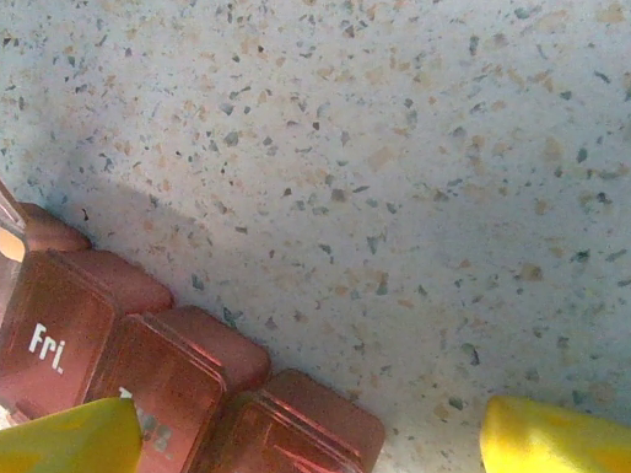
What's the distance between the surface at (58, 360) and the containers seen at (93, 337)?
1.1 cm

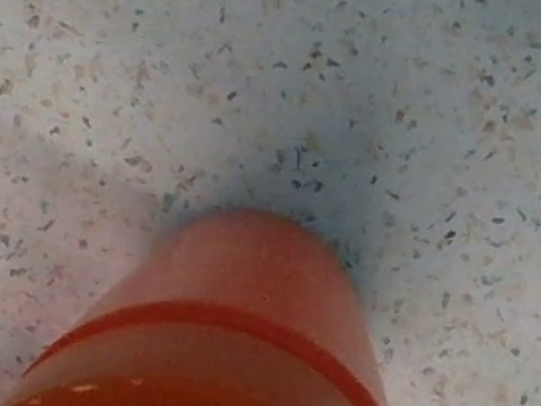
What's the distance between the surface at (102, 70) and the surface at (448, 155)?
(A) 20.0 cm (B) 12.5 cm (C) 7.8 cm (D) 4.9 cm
C

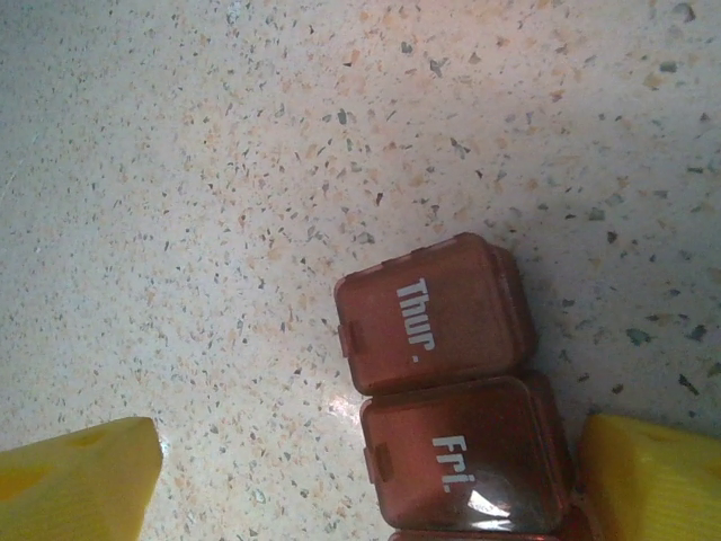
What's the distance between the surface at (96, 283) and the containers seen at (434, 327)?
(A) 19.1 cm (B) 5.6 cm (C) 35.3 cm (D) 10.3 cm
A

